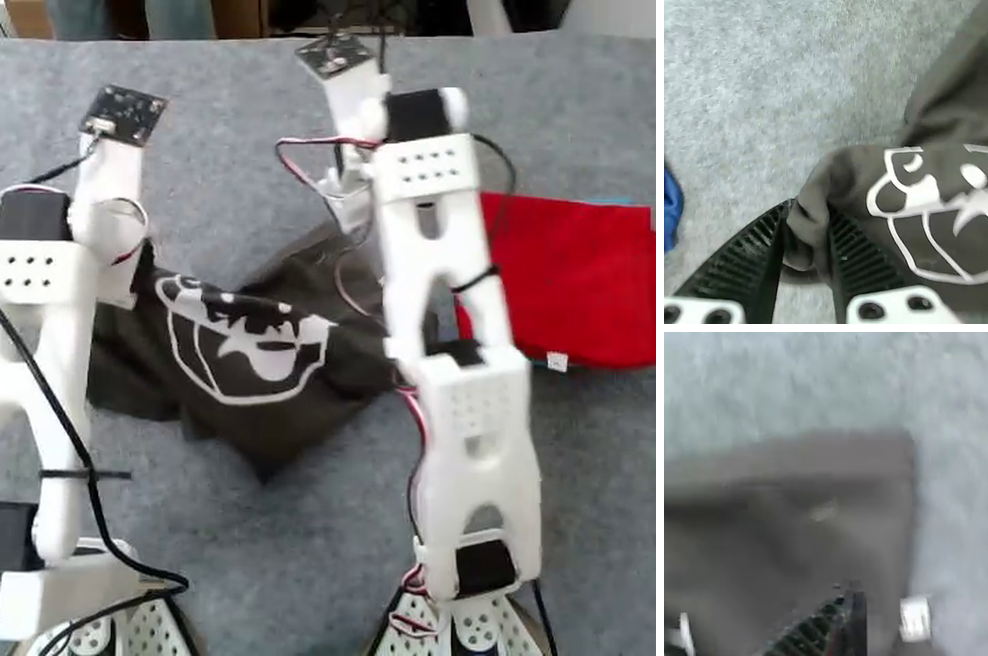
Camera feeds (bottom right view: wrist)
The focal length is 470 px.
gripper opening for the small white tag at x=914, y=617 - 13 mm
the small white tag at x=914, y=617 end-to-end length - 21 mm
